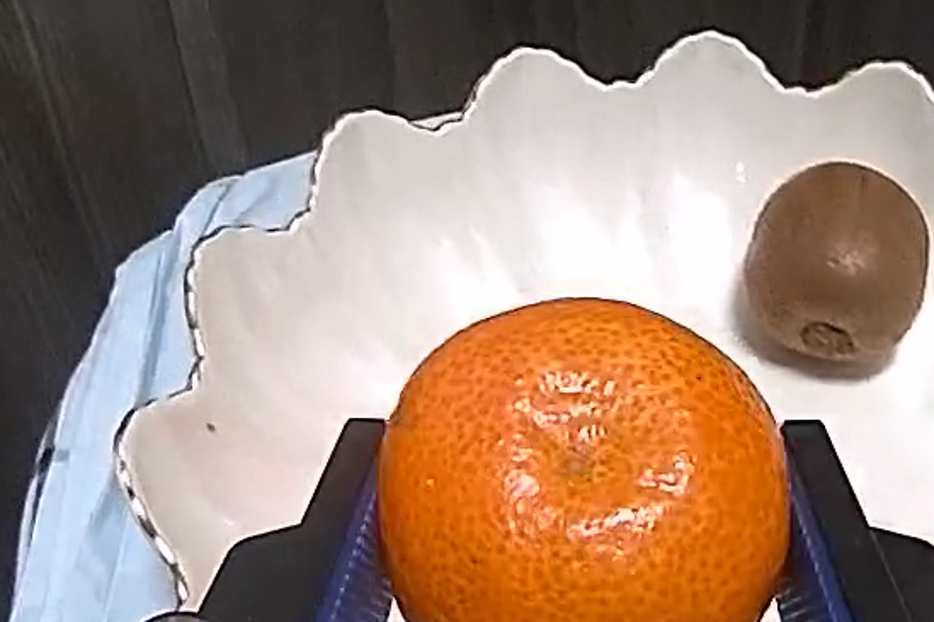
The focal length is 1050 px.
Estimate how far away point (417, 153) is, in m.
0.31
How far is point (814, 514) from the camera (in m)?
0.10
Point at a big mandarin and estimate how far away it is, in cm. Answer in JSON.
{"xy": [586, 503], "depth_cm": 9.2}
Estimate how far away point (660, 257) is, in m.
0.34
